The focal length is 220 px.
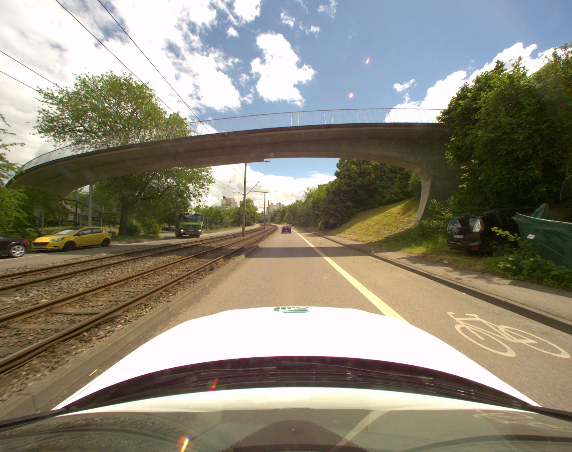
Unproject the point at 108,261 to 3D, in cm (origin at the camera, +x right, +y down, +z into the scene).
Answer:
(-790, 156, 978)

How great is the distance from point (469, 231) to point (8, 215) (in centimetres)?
2727

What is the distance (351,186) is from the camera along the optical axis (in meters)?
31.0

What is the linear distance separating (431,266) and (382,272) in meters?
1.74

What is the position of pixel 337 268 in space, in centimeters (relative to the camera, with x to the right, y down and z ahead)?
(186, 150, 782)

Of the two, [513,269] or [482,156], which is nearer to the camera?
[513,269]

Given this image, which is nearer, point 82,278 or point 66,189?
point 82,278

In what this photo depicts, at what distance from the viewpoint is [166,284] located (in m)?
5.74

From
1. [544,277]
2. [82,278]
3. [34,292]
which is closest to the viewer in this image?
[544,277]

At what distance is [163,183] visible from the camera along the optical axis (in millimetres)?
26148

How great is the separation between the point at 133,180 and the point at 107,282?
74.8 feet

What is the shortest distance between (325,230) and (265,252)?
987 inches

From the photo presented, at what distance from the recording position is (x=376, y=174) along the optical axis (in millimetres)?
29398

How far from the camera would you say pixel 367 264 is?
8.32 meters

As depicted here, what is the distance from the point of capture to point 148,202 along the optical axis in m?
27.6

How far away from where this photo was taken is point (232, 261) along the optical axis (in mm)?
8788

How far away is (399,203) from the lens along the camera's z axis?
26.0 meters

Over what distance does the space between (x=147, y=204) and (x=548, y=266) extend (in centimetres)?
2967

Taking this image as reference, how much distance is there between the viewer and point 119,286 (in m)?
6.01

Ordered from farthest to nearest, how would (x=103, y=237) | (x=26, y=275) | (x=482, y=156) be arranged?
(x=103, y=237)
(x=482, y=156)
(x=26, y=275)

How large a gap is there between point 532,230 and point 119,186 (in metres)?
32.7

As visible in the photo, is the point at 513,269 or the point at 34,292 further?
the point at 513,269

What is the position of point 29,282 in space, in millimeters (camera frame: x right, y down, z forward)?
(-6629, 1444, 5722)
